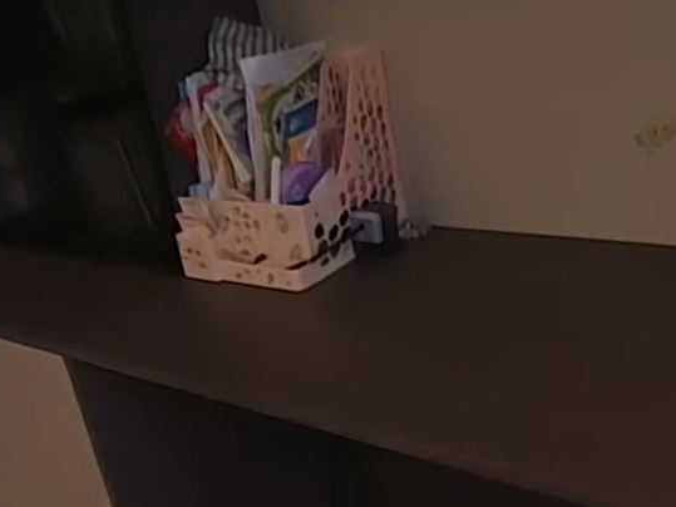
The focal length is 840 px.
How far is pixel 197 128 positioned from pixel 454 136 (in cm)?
42.3

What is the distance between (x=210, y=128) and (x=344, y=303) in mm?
341

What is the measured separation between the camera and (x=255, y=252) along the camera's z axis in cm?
128.9

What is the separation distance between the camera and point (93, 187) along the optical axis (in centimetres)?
151.2

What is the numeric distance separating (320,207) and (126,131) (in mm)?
459

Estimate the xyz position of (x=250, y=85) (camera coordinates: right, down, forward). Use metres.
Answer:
(-0.127, -0.243, 1.222)

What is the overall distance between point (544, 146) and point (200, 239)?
57.7 centimetres

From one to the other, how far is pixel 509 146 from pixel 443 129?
4.47 inches

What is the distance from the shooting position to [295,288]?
4.034 ft

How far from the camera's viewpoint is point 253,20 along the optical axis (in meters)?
1.435

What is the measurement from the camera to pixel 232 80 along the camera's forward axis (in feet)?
4.260

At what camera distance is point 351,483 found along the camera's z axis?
5.932 feet

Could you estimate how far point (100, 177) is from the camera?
1.511 meters

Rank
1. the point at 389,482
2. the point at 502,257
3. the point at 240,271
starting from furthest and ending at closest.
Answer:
the point at 389,482
the point at 502,257
the point at 240,271

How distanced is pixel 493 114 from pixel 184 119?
1.639 ft

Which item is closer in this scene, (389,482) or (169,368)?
(169,368)

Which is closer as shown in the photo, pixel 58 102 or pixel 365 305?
pixel 365 305

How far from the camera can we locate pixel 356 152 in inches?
50.83

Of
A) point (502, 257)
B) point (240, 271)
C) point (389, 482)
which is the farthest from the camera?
point (389, 482)

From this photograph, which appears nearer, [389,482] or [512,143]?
[512,143]

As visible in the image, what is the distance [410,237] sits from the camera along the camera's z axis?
134.6 cm

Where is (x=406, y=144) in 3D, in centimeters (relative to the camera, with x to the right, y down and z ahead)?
(11.6, -18.3, 141.3)

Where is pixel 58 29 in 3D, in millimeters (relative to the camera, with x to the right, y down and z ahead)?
(-479, -384, 1451)
